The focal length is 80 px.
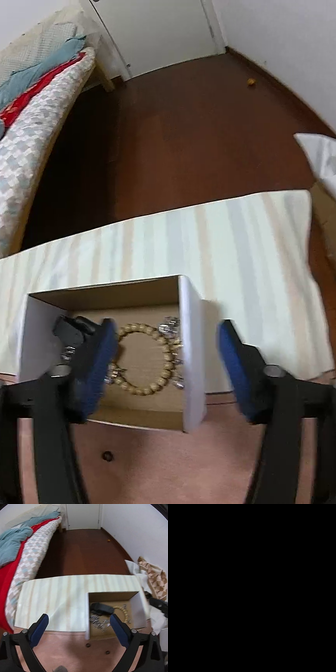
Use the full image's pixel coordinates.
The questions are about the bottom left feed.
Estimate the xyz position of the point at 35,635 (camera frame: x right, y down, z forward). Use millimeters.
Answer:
(-52, 50, 62)

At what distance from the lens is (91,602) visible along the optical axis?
263 mm

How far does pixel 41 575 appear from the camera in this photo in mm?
881

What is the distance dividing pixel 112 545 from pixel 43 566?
4.151ft

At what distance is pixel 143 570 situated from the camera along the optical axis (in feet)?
2.115

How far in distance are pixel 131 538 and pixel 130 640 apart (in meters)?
1.288

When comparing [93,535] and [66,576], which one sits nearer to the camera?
[66,576]

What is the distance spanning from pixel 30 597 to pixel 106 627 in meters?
0.304

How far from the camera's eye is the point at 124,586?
1.002ft

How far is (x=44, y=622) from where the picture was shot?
0.089m

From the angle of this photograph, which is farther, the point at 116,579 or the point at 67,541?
the point at 67,541

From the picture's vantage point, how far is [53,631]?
0.696ft

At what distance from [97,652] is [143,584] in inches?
28.01

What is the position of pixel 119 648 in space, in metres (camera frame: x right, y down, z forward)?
(0.124, 0.200, 0.187)

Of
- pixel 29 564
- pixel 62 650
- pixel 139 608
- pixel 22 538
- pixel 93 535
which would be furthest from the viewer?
pixel 93 535

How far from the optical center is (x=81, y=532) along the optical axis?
5.165 feet

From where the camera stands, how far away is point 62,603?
10.13 inches
